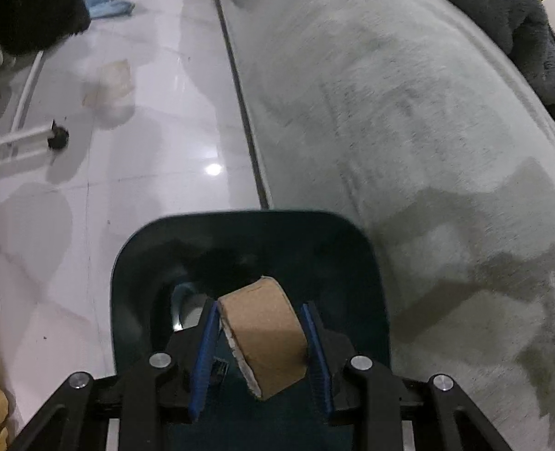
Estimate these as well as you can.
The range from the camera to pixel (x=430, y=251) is 18.5 centimetres.
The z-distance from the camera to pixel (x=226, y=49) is 66.5 centimetres.
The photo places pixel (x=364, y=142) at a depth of 23.1 centimetres.
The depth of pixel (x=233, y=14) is 53.4 centimetres.
